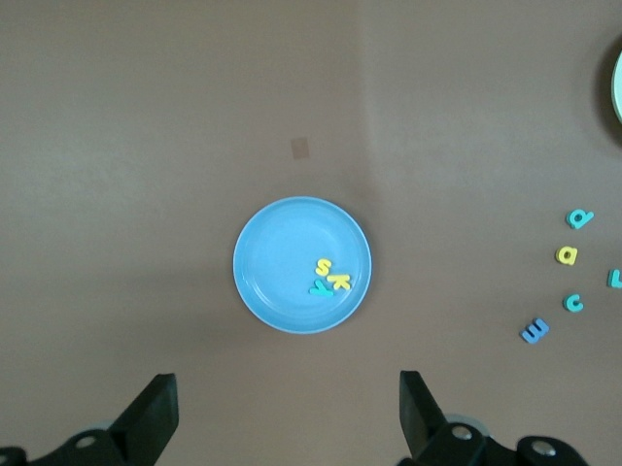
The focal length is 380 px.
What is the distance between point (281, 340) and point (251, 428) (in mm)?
151

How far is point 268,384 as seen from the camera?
0.577 metres

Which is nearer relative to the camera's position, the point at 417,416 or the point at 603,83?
the point at 417,416

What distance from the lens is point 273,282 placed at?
1.825 feet

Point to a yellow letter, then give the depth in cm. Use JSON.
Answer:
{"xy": [566, 255], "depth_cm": 54.5}

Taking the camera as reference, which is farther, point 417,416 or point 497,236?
point 497,236

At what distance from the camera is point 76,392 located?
0.588 m

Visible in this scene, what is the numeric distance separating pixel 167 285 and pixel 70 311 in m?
0.160

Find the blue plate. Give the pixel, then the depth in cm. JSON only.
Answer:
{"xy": [301, 264], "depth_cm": 55.4}

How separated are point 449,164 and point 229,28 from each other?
0.369 metres

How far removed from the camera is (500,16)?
1.705 ft

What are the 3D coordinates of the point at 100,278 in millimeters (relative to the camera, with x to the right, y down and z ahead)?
(-325, 62, 570)

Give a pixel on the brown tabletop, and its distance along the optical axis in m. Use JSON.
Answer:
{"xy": [146, 146], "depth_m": 0.550}

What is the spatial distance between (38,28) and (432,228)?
64.0cm

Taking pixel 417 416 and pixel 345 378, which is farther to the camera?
pixel 345 378

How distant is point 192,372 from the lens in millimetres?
579

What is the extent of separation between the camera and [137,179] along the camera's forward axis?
0.555 metres

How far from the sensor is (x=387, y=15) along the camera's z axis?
0.524 meters

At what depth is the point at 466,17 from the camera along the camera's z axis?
0.521 metres

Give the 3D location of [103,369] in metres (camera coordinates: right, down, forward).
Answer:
(-0.328, 0.207, 0.583)
